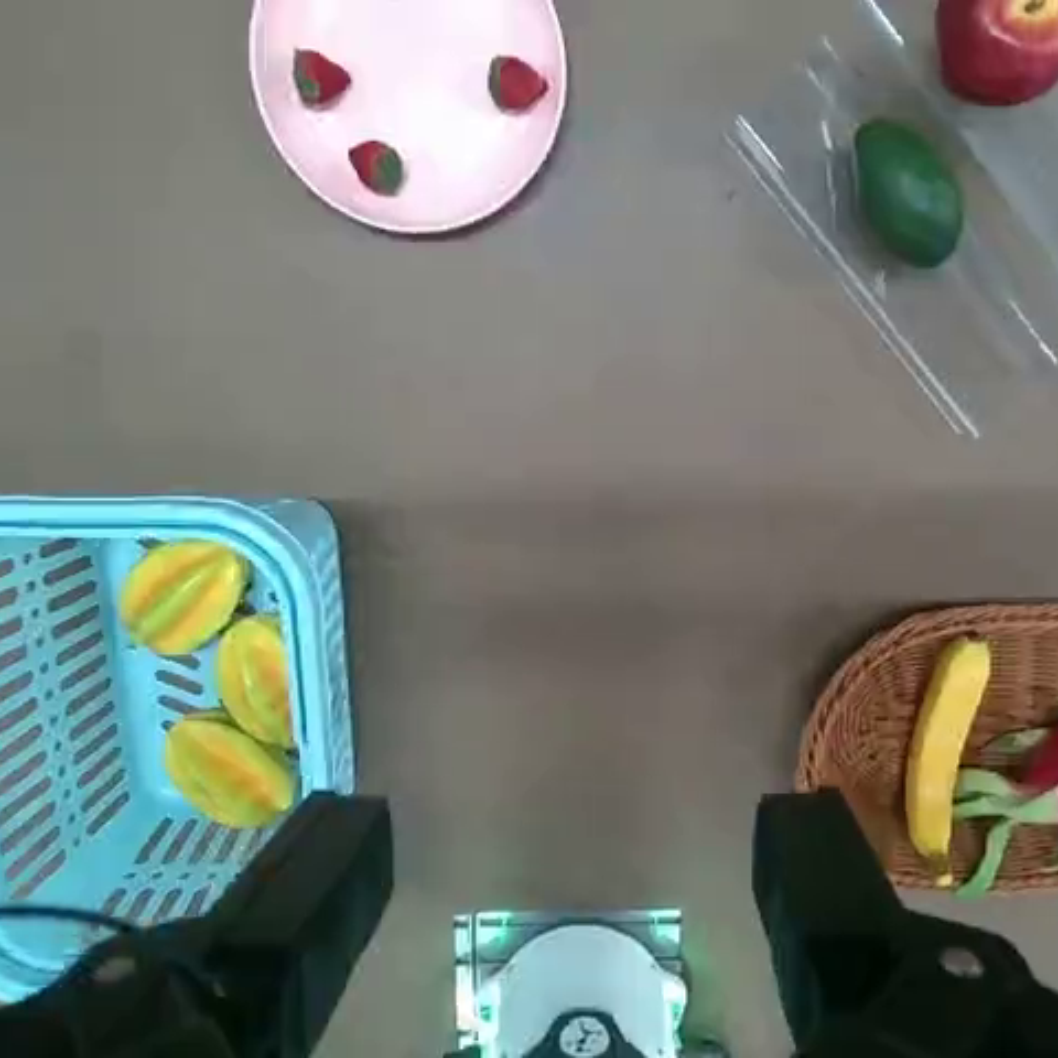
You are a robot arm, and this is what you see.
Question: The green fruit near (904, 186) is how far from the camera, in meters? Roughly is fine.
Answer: 0.52

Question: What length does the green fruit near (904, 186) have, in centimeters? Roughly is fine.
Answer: 10

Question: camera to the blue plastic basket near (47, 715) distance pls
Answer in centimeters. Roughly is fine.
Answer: 57

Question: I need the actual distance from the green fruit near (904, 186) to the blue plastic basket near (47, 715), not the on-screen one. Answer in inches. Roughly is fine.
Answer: 26

